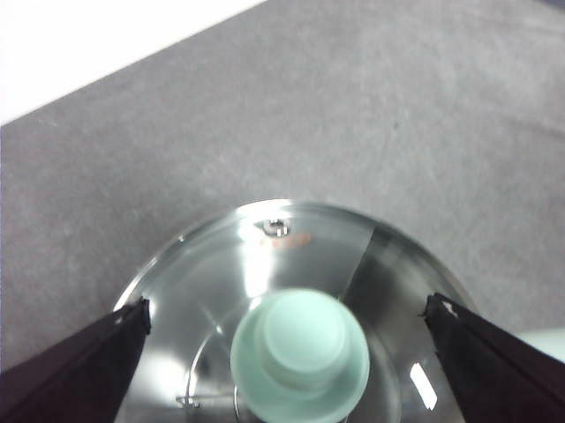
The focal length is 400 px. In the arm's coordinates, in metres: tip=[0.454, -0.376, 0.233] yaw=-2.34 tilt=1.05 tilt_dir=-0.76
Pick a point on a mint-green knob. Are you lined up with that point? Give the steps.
Mint-green knob: pixel (301, 354)
Going straight down, the gripper lands at: (292, 317)
Offset right in the image ≈ 0.003 m
Offset up in the image ≈ -0.010 m
Image right, in the arm's axes = (cos(yaw), sin(yaw)) = (cos(-2.34), sin(-2.34)) = (-0.696, -0.718)
Image up, in the arm's axes = (-sin(yaw), cos(yaw)) = (0.718, -0.696)
Move = offset right * image right + offset up * image up = 0.003 * (-0.696, -0.718) + (-0.010) * (0.718, -0.696) = (-0.009, 0.005) m
Goal = tip + move = (0.454, -0.376) + (-0.009, 0.005) = (0.445, -0.371) m
Distance to move = sqrt((-0.009)^2 + 0.005^2) = 0.010 m
Lined up (within 0.02 m)? 0.010 < 0.02, so yes
